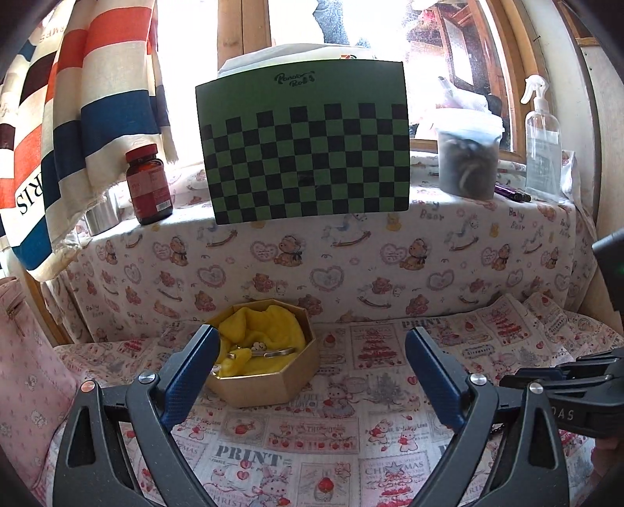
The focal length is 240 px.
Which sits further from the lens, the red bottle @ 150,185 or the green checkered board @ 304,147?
That would be the red bottle.
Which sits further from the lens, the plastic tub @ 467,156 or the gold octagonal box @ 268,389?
That would be the plastic tub.
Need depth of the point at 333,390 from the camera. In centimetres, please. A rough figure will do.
Its depth is about 20 cm.
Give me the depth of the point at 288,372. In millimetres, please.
That's 176 mm.
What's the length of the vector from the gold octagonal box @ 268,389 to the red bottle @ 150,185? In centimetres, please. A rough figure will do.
Around 27 cm, point to point.
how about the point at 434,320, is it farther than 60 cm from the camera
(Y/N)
N
